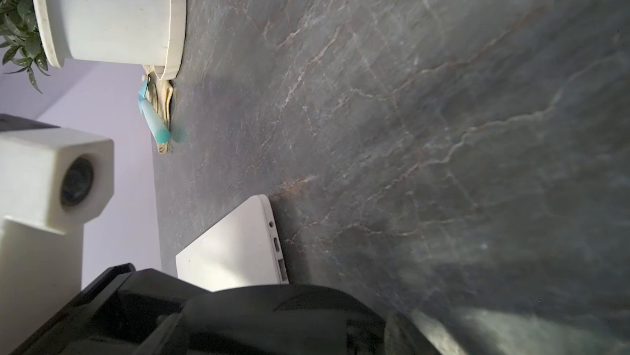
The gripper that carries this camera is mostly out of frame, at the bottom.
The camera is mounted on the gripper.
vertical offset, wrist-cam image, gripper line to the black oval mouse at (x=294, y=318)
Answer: 0.004 metres up
